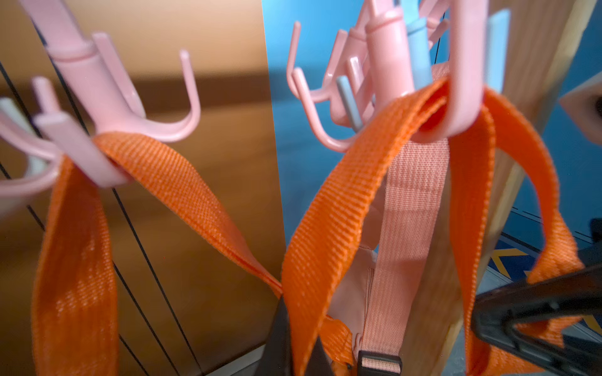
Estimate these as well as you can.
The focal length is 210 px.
### In this image, is the point at <444, 206> over 0.1 metres away from the camera? Yes or no?
yes

### Need the closer of the pink hook seen at <462, 97> and the point at <487, 314> to the camera.
the pink hook seen at <462, 97>

### Find the distance between the point at <535, 18> and the camera. I need it in m.
Roughly 0.101 metres from the viewpoint.

### For this photo, is the point at <285, 211> or the point at <495, 206> closer to the camera?
It's the point at <495, 206>.

### Say the depth of the point at <163, 328>. I need it in m.
Close to 0.341 metres.

